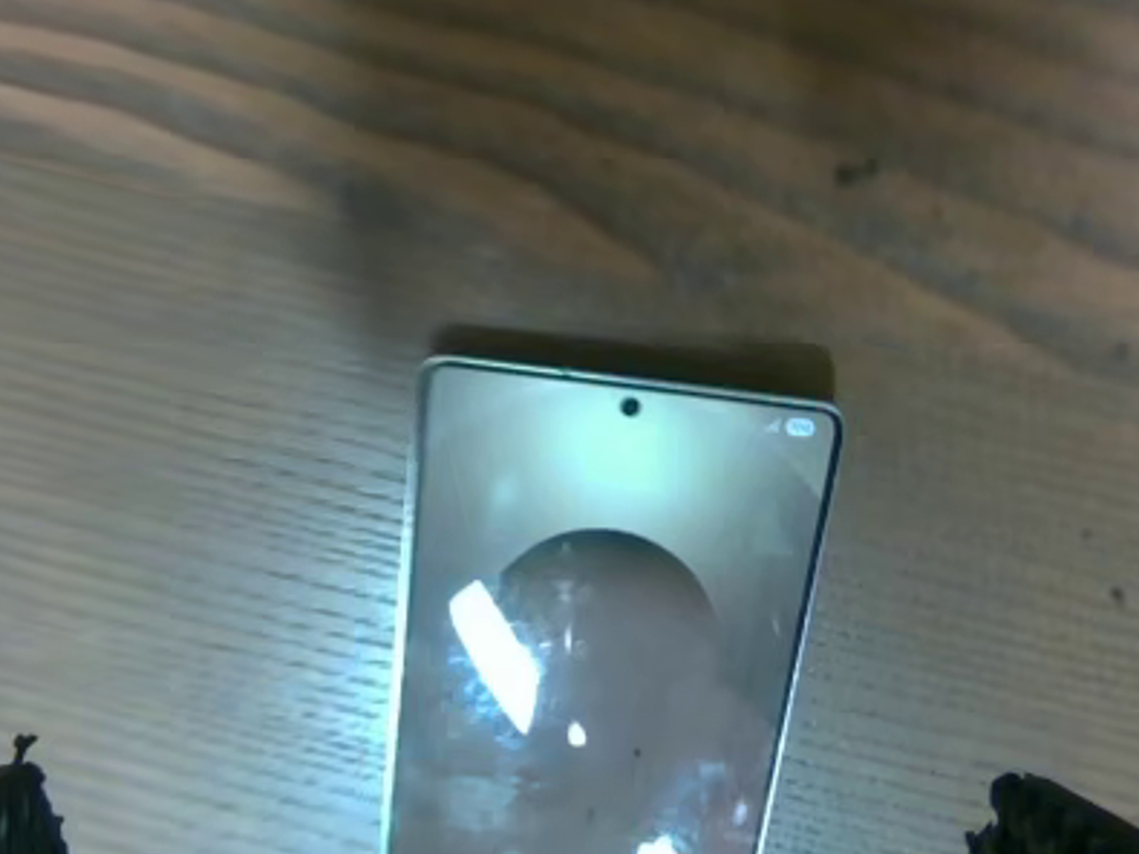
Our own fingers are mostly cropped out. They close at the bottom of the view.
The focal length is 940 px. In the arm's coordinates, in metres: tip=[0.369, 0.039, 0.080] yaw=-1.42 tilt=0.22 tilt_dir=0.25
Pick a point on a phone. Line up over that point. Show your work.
Phone: pixel (618, 494)
Where the gripper would land: (552, 568)
Error right in the picture ≈ 0.012 m
Error up in the picture ≈ 0.014 m
Picture right, in the arm's axes = (cos(yaw), sin(yaw)) = (cos(-1.42), sin(-1.42)) = (0.150, -0.989)
Picture up, in the arm's axes = (-sin(yaw), cos(yaw)) = (0.989, 0.150)
Move = error right × picture right + error up × picture up = 0.012 × (0.150, -0.989) + 0.014 × (0.989, 0.150) = (0.016, -0.010) m
Goal = tip + move = (0.369, 0.039) + (0.016, -0.010) = (0.385, 0.029) m
Length of the move = √(0.016² + (-0.010)²) = 0.019 m
Lined up already (within 0.02 m)? 0.019 < 0.02, so yes
